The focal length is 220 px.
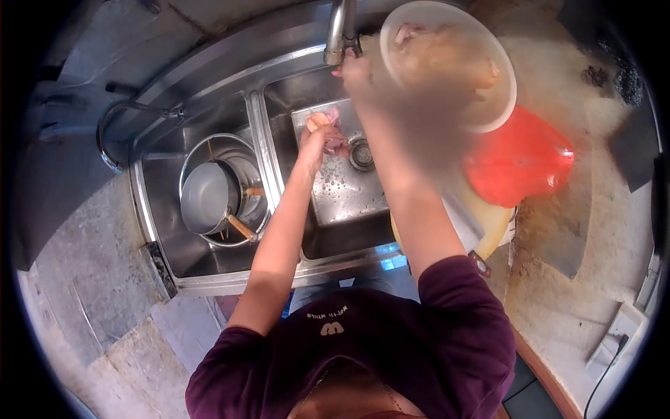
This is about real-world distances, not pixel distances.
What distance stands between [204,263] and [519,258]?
1123mm

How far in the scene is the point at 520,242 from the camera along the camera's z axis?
450mm

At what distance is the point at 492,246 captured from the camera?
46.5 cm

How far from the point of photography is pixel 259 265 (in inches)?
12.93

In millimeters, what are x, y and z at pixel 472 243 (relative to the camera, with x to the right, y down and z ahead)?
(329, 90, 455)

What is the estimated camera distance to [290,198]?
0.38m

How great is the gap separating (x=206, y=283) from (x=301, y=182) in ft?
1.54

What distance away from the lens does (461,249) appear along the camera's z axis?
0.753 feet

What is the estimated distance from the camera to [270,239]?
349 millimetres

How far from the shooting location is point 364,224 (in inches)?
30.70

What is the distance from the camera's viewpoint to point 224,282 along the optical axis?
541mm

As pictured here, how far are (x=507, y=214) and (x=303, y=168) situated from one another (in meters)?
0.53

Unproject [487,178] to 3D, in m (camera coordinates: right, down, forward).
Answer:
(0.318, -0.063, 0.384)

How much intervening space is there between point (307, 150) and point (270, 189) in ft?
0.50

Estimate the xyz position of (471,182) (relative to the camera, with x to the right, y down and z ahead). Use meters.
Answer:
(0.287, -0.055, 0.404)

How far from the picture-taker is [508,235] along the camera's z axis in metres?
0.47
